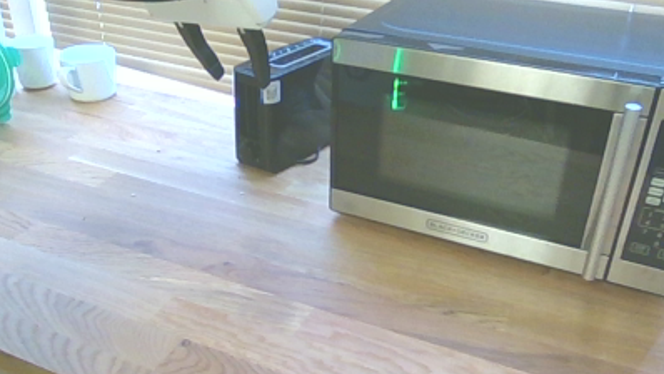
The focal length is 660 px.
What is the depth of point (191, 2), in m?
0.778
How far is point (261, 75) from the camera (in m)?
0.825
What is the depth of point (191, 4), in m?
0.781
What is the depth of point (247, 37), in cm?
78.0
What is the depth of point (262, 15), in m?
0.726
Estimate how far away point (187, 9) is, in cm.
79.2
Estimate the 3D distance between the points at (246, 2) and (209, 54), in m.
0.158
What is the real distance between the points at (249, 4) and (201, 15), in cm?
9.7
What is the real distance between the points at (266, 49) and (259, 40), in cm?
1.9
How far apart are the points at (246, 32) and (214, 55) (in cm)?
10.8
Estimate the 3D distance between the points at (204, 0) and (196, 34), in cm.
8.1
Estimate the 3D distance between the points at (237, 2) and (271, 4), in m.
0.037
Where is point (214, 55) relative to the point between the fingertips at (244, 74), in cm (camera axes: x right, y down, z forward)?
-4.0, -2.5, 0.4
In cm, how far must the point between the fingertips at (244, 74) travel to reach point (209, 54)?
5.2
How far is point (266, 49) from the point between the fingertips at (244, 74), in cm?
7.0
